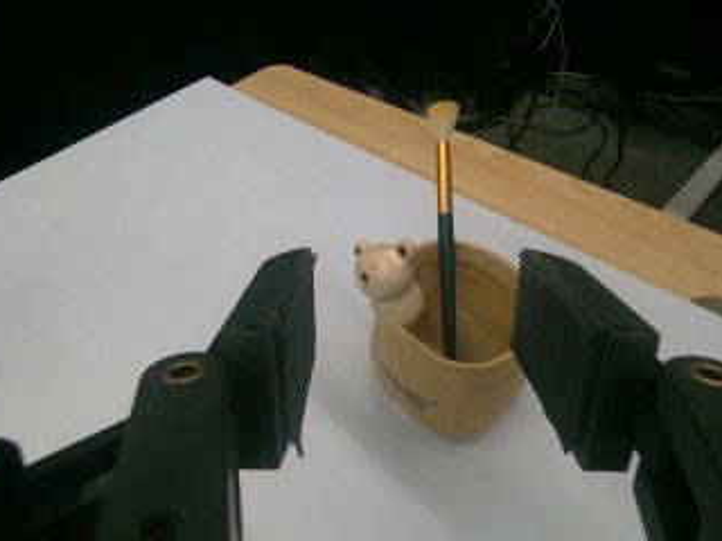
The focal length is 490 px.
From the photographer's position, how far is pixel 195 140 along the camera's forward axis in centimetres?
48.0

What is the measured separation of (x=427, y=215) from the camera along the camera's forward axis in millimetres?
379

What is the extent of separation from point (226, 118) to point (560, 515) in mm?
450

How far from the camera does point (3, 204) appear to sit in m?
0.439

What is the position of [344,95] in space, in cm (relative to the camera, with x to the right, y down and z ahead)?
(-1.9, -19.7, 55.2)

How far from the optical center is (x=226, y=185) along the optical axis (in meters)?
0.429

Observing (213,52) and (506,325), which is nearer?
(506,325)

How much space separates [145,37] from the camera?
2.476 feet

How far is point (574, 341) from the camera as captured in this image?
0.257 feet

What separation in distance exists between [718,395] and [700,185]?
1.590 metres

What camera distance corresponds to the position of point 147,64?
772mm

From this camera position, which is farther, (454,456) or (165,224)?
(165,224)

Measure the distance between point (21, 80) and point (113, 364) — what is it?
0.534 m

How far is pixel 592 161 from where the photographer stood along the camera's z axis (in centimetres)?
150.6

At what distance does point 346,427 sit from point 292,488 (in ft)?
0.137

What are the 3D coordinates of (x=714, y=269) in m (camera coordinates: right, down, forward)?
(0.254, -0.001, 0.343)

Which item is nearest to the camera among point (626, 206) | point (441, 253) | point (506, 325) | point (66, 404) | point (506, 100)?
point (441, 253)

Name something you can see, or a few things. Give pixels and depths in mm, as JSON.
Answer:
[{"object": "tan cup", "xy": [443, 366], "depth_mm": 205}]
